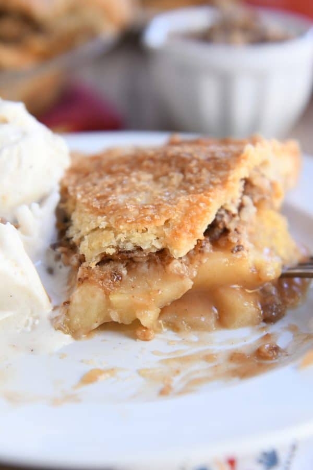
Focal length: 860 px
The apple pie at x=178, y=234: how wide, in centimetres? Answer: 9 cm or so.
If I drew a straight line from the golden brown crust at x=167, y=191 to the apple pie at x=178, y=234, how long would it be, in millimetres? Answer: Looks like 32 mm.
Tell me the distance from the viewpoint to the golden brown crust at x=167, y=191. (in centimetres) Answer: Depth: 37 cm.
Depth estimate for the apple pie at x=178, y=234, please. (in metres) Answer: Around 0.34 m.
